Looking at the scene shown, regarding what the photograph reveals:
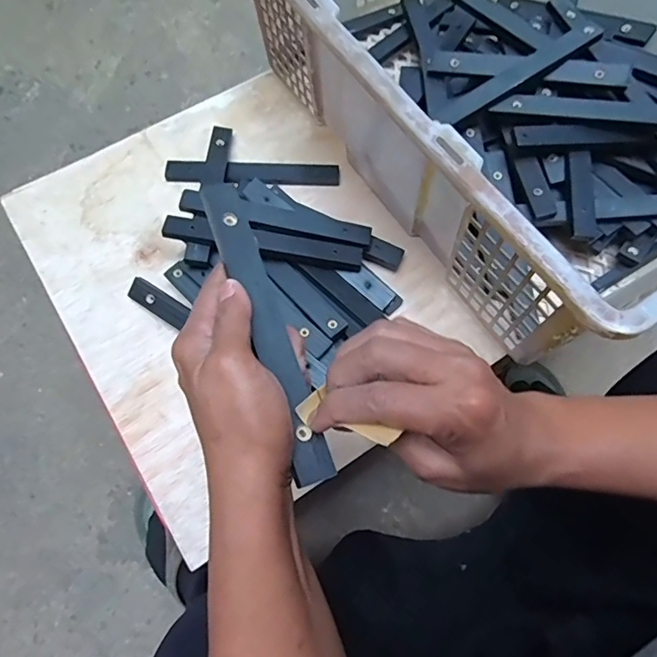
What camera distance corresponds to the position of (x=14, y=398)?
2.513 ft

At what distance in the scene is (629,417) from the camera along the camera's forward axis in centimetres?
26.4

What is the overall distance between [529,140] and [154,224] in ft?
1.165

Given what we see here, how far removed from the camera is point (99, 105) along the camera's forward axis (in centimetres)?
94.4

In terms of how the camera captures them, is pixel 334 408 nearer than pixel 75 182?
Yes

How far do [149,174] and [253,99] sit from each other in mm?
140

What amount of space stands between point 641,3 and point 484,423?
512mm

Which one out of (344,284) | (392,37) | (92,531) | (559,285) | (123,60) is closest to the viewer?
(559,285)

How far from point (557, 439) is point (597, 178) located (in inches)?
12.10

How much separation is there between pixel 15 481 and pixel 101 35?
33.86 inches

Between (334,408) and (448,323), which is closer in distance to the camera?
(334,408)

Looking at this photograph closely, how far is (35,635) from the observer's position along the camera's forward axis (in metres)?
0.652

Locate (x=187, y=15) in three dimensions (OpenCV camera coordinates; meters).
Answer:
(-0.290, -0.642, 1.017)

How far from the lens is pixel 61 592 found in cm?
67.3

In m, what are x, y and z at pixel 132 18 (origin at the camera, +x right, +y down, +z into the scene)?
(-0.403, -0.637, 1.018)

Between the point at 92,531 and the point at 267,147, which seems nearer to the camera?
the point at 267,147

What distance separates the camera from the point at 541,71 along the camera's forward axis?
433 millimetres

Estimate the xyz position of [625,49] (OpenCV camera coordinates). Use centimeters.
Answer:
(28.4, -26.7, 47.4)

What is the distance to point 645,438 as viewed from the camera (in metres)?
0.258

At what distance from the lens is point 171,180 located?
0.498 meters

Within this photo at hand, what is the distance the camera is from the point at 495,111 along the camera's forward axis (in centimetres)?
43.9

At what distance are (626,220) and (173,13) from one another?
99.3 centimetres

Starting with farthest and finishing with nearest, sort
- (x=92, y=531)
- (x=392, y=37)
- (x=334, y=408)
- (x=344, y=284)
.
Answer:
(x=92, y=531) → (x=392, y=37) → (x=344, y=284) → (x=334, y=408)
